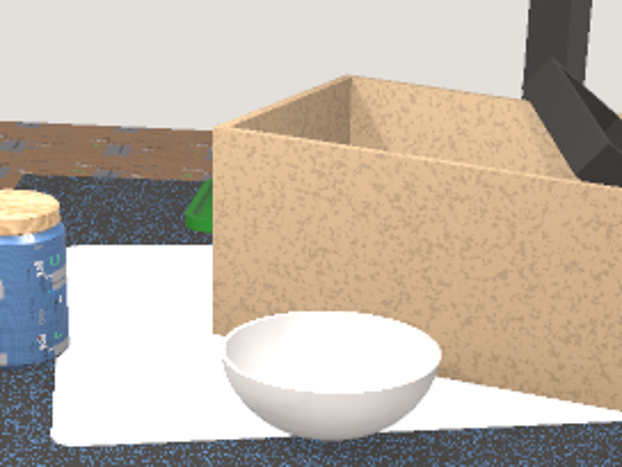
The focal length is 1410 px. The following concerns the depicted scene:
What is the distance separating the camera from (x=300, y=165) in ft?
3.596

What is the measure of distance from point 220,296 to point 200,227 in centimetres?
28.5

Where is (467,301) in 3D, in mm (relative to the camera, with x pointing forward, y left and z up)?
(1068, -117, -50)

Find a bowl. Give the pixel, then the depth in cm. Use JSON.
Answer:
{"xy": [330, 365], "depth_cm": 106.4}

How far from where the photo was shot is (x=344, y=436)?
3.148 feet

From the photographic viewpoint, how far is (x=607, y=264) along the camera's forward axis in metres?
1.013

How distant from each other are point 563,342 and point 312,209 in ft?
0.716

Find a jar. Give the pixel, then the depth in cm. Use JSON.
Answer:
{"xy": [10, 278], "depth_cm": 106.5}

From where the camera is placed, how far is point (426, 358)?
102.1cm

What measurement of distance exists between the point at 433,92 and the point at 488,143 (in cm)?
6.8

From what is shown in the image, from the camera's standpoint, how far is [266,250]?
1128mm

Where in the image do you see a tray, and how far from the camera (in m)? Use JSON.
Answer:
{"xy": [586, 136], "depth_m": 1.079}

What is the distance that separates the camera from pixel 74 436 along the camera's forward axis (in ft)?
3.234

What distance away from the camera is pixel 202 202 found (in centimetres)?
150.9

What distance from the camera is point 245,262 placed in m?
1.139

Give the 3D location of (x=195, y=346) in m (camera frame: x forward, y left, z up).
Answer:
(1.143, 0.090, -0.090)
